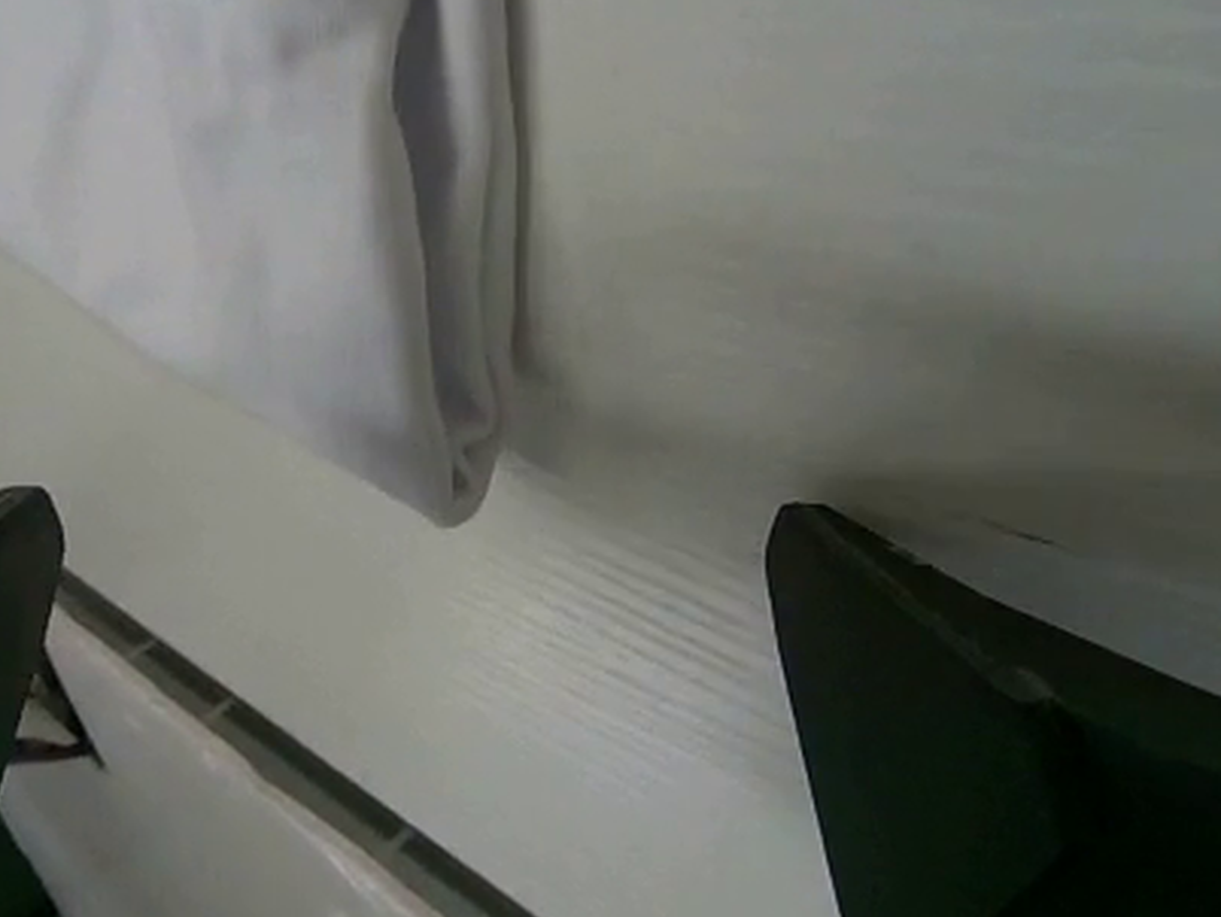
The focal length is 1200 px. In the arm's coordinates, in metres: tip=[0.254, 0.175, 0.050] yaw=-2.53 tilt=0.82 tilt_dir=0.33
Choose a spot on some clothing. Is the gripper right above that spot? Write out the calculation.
Clothing: at (95, 19)
Going straight down, the gripper lands at: (628, 390)
Gap right in the image ≈ -0.100 m
Gap up in the image ≈ 0.032 m
Image right, in the arm's axes = (cos(yaw), sin(yaw)) = (cos(-2.53), sin(-2.53)) = (-0.819, -0.574)
Image up, in the arm's axes = (-sin(yaw), cos(yaw)) = (0.574, -0.819)
Move = gap right × image right + gap up × image up = -0.100 × (-0.819, -0.574) + 0.032 × (0.574, -0.819) = (0.100, 0.031) m
New position = tip + move = (0.254, 0.175) + (0.100, 0.031) = (0.354, 0.206) m
Distance to move = √(0.100² + 0.031²) = 0.105 m
Lined up (within 0.02 m)? 0.105 ≥ 0.02, so no
